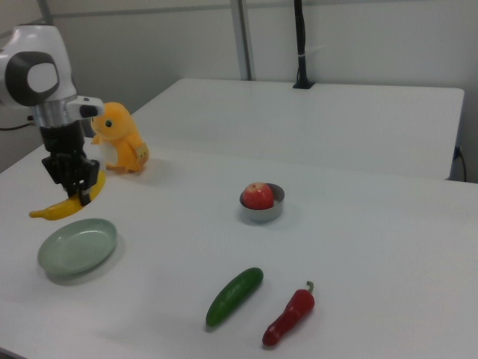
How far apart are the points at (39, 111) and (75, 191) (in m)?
0.200
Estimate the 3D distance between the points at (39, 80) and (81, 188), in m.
0.249
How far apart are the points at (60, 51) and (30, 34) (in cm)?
6.0
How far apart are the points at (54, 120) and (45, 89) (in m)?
0.087
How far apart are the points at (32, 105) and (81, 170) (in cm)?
19.3
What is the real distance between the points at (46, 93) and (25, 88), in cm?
4.7
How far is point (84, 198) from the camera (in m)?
0.942
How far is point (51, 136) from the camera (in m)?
0.863
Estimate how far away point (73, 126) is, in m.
0.882
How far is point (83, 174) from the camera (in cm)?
92.8
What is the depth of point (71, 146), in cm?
88.0
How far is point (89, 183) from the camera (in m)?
0.920
